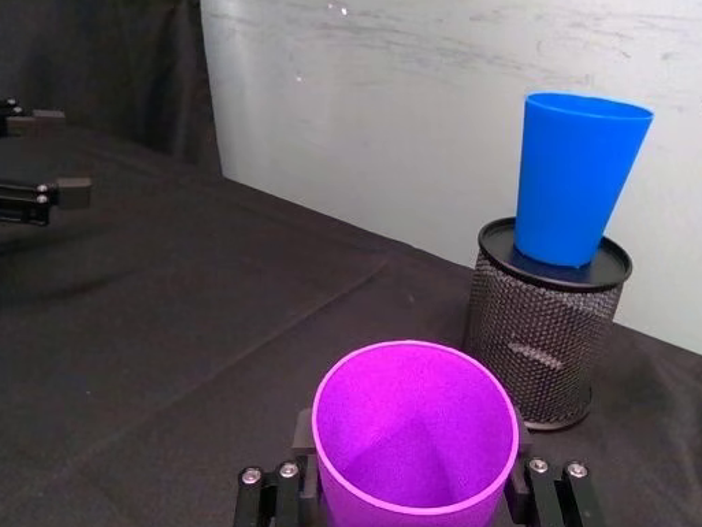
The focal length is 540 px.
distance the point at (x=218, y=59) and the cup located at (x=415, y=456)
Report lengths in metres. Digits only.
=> 0.963
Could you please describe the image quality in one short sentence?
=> The image is somewhat grainy, but the main objects are clear enough to make out.
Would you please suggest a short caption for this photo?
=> Robot gripper workspace with colorful cups
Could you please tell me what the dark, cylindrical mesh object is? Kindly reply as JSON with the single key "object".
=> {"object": "mesh container"}
